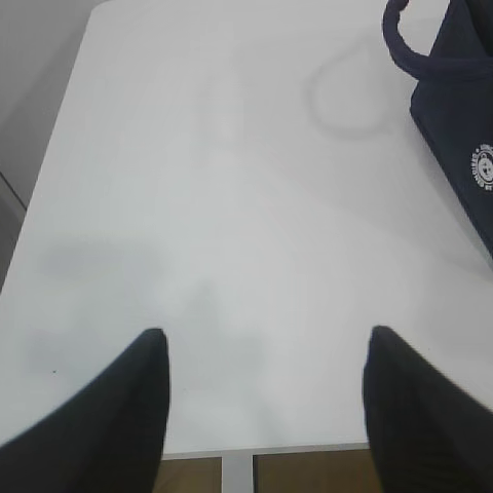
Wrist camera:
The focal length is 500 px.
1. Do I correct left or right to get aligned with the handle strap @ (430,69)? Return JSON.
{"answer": "right"}
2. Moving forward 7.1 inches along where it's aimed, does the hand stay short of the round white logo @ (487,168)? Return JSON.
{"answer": true}
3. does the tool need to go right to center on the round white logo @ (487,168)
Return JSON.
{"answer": true}
